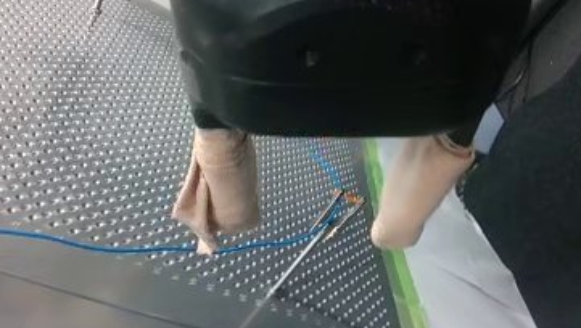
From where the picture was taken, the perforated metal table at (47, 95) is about 63.1 cm away.
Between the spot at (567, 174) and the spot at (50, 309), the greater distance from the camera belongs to the spot at (567, 174).
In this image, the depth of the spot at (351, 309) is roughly 62.3 cm.
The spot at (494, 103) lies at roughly 156.2 cm from the camera.
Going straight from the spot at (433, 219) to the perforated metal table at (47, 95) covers 70.9 cm.
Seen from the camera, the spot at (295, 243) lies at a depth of 66.5 cm.
